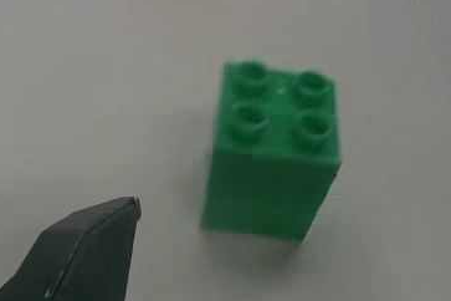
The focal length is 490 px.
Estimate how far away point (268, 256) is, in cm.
13.2
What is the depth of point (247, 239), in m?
0.134
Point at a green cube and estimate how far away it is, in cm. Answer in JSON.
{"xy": [275, 162], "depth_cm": 11.5}
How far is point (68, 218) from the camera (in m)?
0.085
